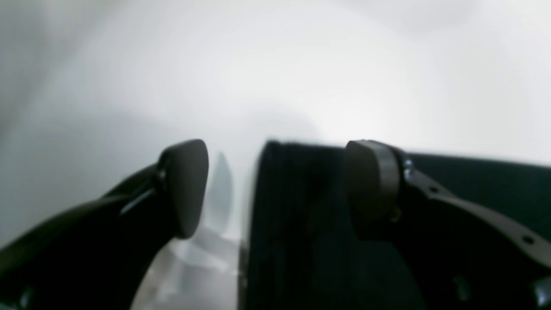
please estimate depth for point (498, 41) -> 14.1 cm.
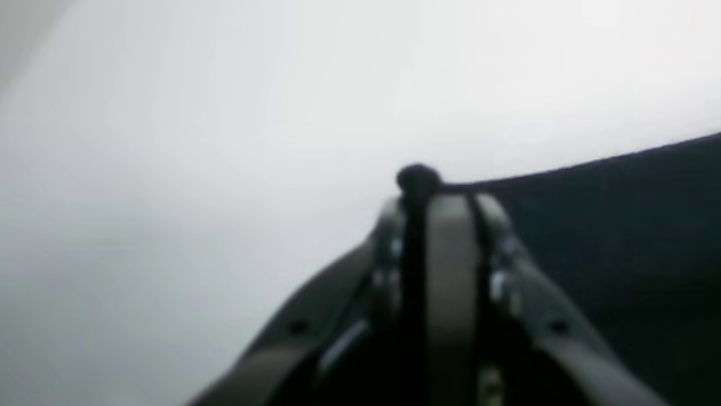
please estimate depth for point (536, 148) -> 22.9 cm.
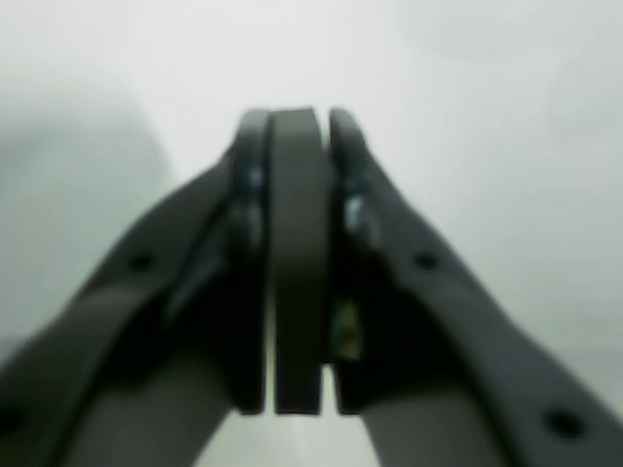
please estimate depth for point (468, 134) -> 15.8 cm.
